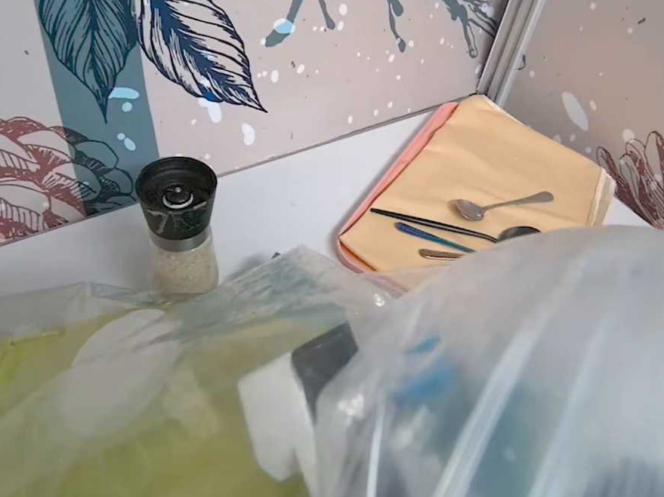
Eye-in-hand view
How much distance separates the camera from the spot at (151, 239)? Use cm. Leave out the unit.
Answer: 43.7
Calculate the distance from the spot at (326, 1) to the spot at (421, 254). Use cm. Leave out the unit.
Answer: 31.3
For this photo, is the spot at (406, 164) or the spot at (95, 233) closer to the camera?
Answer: spot at (95, 233)
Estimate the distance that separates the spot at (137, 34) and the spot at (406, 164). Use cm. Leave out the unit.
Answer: 35.3
